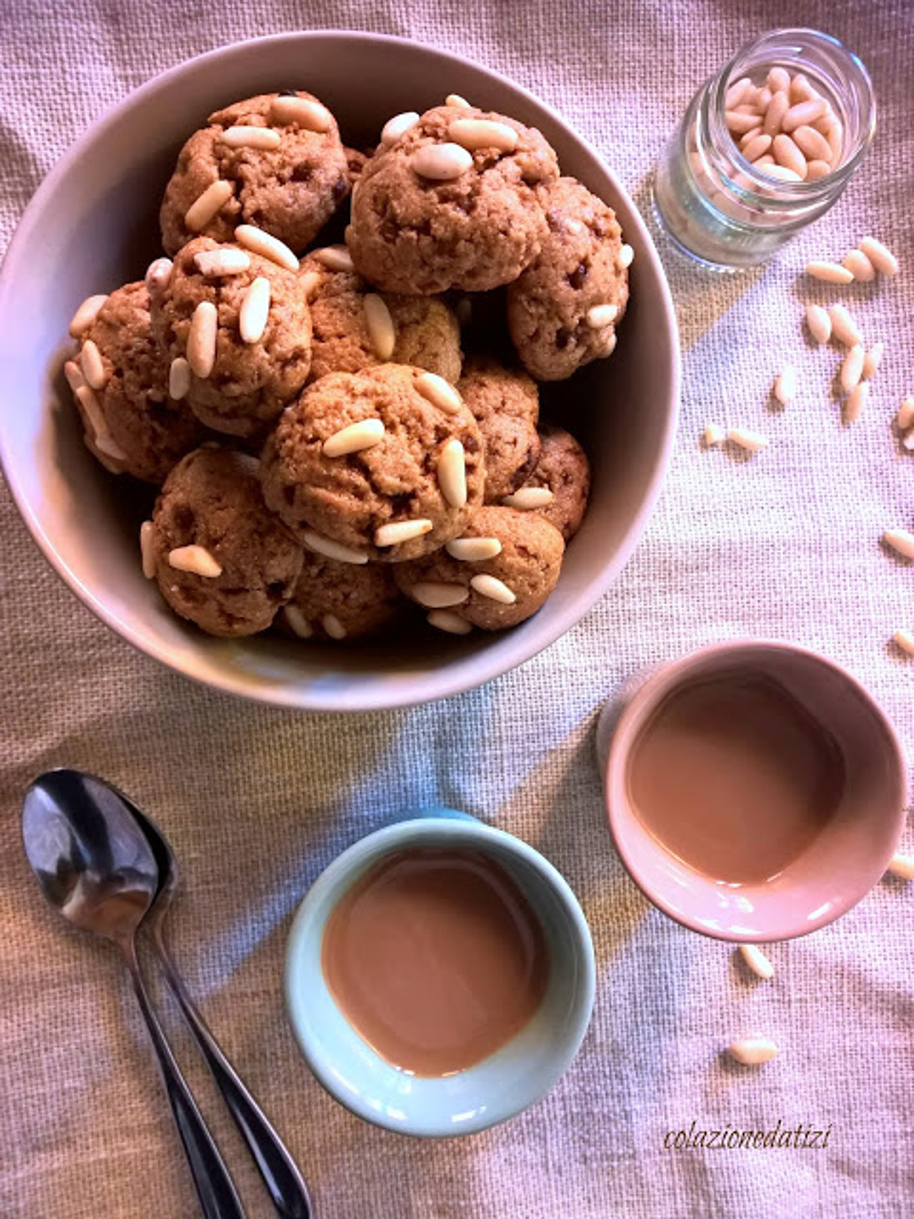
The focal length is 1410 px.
To grasp the ceramic bowl at (499, 1069), what opening width is needed? Answer in millimeters. Answer: 77
What does the clear glass jar at (739, 187) measure across? Answer in millimeters. Answer: 45
How far away from the viewer does the round cookie at (376, 469) sit? Answer in millimeters. Answer: 281
Quick check: width of the round cookie at (376, 469)? Answer in millimeters. Answer: 45
How long is the clear glass jar at (739, 187) in reality? Answer in millimeters. Answer: 67
